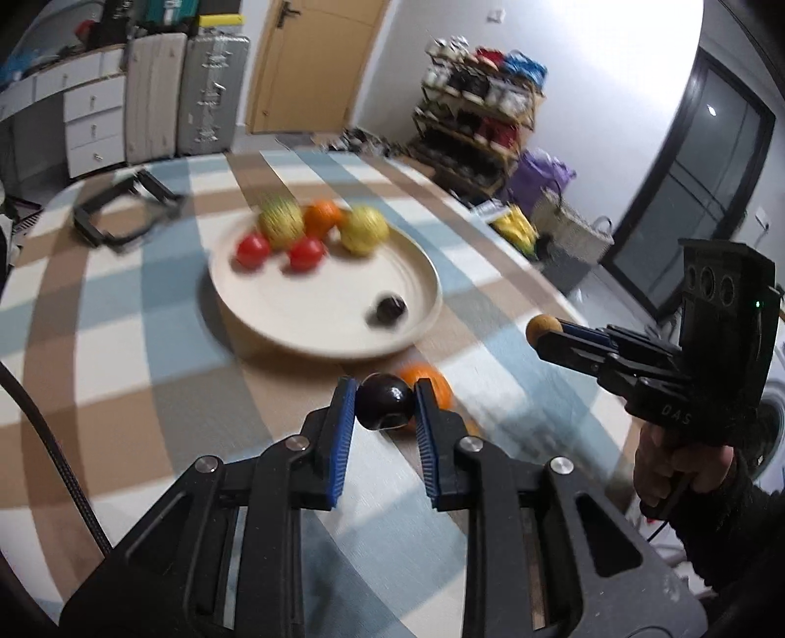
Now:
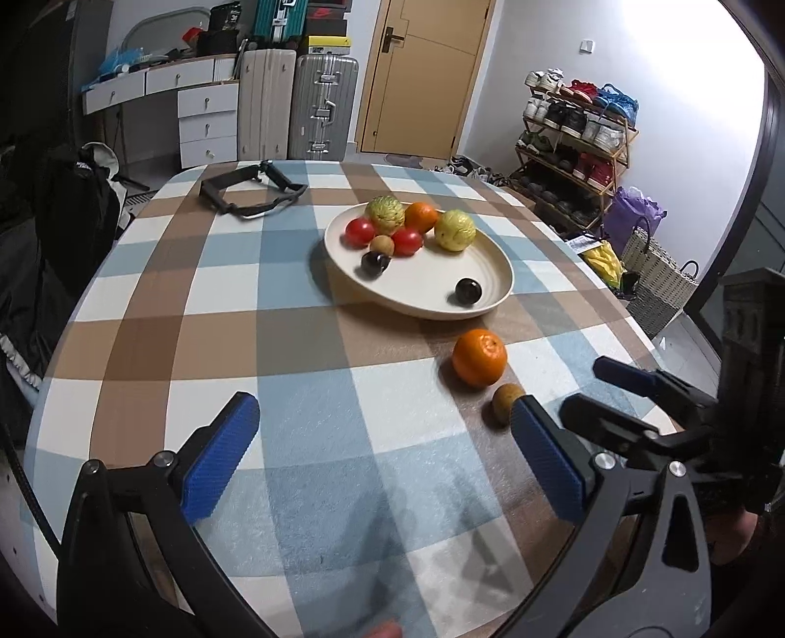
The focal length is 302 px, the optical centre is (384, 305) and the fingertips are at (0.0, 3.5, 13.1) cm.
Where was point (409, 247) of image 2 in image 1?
[312, 260]
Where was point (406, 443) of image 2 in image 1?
[354, 526]
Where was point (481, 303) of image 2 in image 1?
[408, 323]
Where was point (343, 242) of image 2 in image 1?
[234, 267]
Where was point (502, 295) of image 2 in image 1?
[430, 306]
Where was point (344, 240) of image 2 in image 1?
[235, 265]
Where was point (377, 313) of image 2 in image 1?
[289, 362]
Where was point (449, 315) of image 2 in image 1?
[376, 350]
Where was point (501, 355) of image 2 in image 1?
[444, 391]
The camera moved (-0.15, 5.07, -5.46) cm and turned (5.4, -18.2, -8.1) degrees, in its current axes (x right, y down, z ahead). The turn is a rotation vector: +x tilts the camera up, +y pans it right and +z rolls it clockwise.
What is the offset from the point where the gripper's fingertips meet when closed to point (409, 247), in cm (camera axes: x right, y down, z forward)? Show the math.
Match in image 1: (312, 260)
Lens distortion: small
Without the rotation = (312, 260) rotated by (-5.4, 18.2, 8.1) degrees = (414, 287)
Parallax in y = 287 - 247 = 40 px
Pixels from centre = 287 - 305 = -18 px
Depth = (focal length × move down - pixels from centre × move ahead) / parallax = (302 × 5.07 - (-18) × (-5.46)) / 40 = (1531.14 - 98.28) / 40 = 1432.86 / 40 = 35.8 cm
Right of the camera ≈ 3.0 cm
Down from the camera ≈ -7.1 cm
Offset = (right, down, depth) - fingertips = (3.0, -7.1, 35.8) - (0.0, 3.5, 13.1) = (3.0, -10.6, 22.7) cm
Would the fingertips close on that exact spot? no
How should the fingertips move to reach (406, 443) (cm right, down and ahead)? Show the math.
Match in image 1: (354, 526)
Lens distortion: too large to triangulate
Depth by eye ≈ 19.5 cm
Right of the camera ≈ 1.5 cm
Down from the camera ≈ 9.6 cm
Offset = (right, down, depth) - fingertips = (1.5, 9.6, 19.5) - (0.0, 3.5, 13.1) = (1.5, 6.1, 6.4) cm
Would the fingertips close on that exact spot? no
